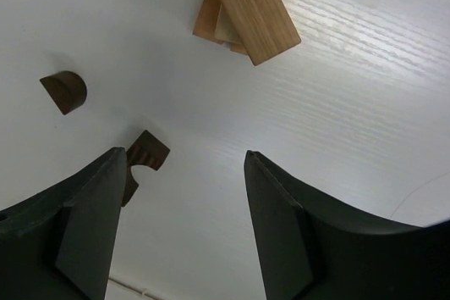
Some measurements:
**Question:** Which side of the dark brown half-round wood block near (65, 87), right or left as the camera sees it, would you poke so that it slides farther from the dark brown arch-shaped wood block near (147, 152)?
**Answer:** Right

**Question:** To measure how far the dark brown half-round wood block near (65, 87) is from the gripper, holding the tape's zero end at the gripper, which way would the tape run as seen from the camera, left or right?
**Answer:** Left

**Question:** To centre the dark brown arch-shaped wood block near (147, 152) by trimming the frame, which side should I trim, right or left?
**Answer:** Right

